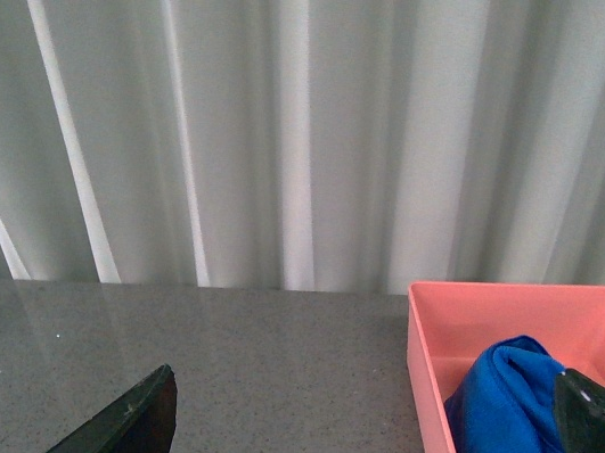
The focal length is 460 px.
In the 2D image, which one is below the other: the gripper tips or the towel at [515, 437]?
the towel at [515, 437]
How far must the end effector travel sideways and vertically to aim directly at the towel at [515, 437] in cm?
right: 14.6 centimetres, down: 21.7 centimetres
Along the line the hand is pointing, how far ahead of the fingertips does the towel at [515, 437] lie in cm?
17.0 centimetres
